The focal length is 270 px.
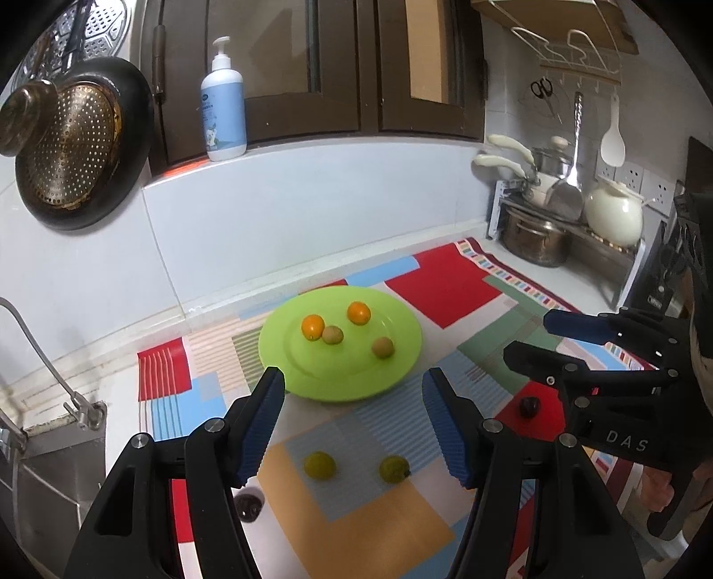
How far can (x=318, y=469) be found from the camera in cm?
21.4

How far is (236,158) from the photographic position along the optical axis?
0.30 metres

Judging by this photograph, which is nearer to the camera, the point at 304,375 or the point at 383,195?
the point at 304,375

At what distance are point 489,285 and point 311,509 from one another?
18.45 inches

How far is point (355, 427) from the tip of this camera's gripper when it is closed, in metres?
0.17

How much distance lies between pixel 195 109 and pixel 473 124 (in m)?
0.63

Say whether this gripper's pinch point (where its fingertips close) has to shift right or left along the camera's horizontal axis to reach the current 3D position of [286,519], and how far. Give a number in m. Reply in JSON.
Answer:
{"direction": "left", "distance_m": 0.061}

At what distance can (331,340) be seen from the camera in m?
0.36

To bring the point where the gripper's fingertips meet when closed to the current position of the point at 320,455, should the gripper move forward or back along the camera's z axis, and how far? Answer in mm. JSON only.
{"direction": "forward", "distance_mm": 92}

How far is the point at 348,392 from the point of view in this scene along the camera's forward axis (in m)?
0.29

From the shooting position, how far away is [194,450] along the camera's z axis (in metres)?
0.06

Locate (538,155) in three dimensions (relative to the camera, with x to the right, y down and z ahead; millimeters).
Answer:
(430, -343, 461)

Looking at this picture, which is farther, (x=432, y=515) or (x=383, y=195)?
(x=383, y=195)

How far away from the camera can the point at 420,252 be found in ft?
1.79

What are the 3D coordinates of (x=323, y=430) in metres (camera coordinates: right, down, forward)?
(-0.031, 0.136, 0.267)

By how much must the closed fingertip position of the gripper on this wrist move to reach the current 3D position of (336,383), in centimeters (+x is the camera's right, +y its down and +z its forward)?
(-2.0, 5.9, 17.5)

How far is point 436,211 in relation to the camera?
542 millimetres

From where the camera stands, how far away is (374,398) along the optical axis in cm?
29.9

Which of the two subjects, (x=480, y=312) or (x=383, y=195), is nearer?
(x=480, y=312)

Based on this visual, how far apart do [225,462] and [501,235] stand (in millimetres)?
752

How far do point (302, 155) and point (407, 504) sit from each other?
1.439 feet

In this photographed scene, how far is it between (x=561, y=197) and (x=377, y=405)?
57.4cm

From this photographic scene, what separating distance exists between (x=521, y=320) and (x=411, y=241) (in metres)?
0.26

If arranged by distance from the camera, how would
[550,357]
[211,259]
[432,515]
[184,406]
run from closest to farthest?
[550,357] → [432,515] → [184,406] → [211,259]

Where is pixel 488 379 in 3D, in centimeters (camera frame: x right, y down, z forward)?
(17.1, 9.8, 30.9)

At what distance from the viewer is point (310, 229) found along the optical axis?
0.42m

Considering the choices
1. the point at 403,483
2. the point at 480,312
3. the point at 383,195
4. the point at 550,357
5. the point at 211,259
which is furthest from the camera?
the point at 383,195
